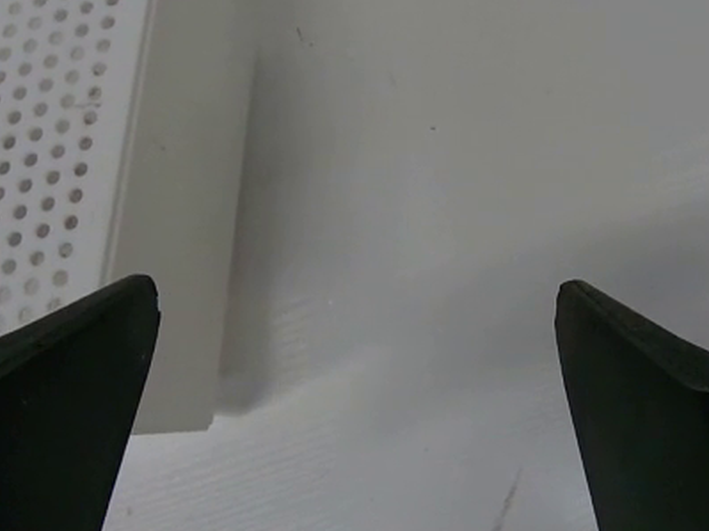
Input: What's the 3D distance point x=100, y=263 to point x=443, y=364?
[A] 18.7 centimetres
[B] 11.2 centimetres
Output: A
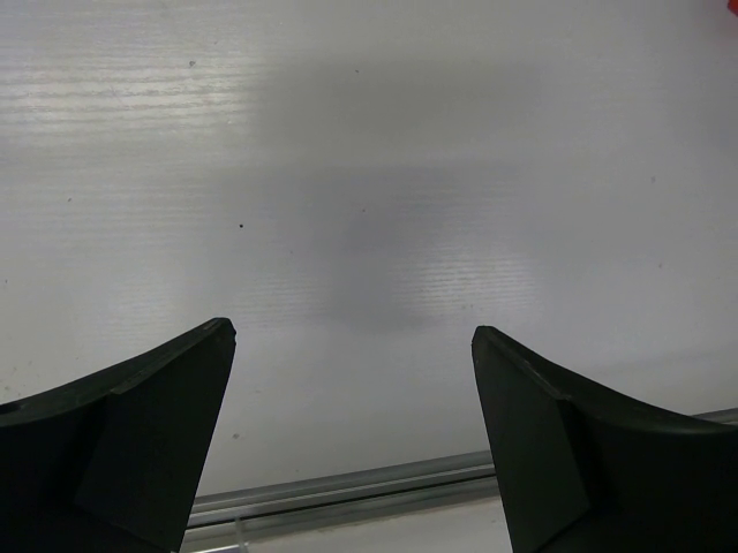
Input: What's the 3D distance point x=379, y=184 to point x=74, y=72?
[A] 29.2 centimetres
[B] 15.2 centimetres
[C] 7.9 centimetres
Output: B
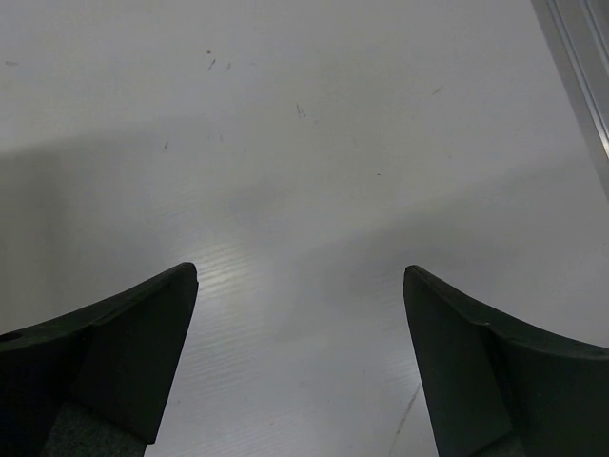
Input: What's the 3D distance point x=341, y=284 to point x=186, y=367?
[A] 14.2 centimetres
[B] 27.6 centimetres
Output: A
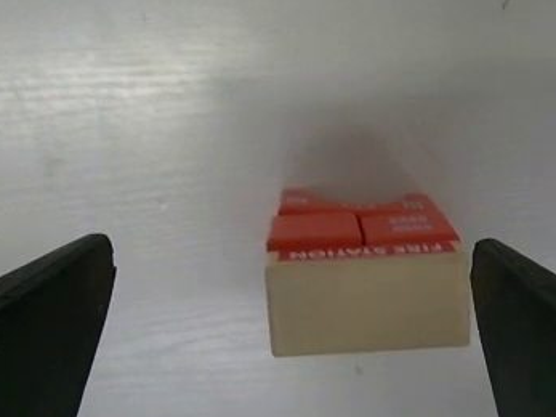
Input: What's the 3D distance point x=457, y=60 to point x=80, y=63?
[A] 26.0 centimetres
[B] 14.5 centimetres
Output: B
